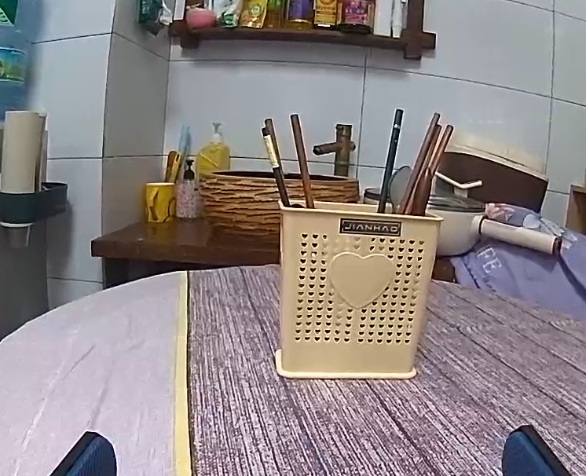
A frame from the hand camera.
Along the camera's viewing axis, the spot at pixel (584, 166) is 133.9 centimetres out.
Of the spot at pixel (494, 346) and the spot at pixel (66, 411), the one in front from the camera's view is the spot at pixel (66, 411).
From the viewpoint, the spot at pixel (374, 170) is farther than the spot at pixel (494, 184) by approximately 27.2 centimetres.
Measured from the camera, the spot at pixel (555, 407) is 37.3 centimetres away.
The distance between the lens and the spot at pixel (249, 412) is 35.9 centimetres.
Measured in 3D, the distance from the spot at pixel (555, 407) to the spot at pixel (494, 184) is 85.5 centimetres.
